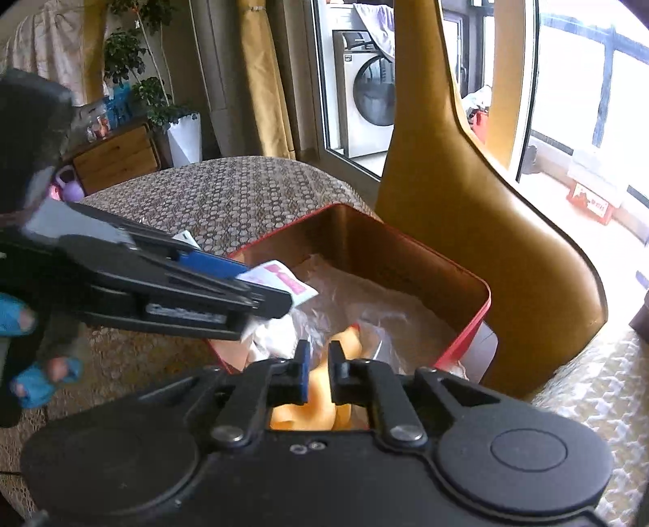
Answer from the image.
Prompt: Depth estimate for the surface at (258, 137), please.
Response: about 153.0 centimetres

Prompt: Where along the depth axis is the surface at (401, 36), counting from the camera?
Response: about 48.5 centimetres

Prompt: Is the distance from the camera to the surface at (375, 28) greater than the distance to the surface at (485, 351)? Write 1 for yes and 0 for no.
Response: 1

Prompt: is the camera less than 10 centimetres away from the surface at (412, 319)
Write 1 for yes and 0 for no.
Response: 0

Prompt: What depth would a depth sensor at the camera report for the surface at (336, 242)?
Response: about 31.8 centimetres

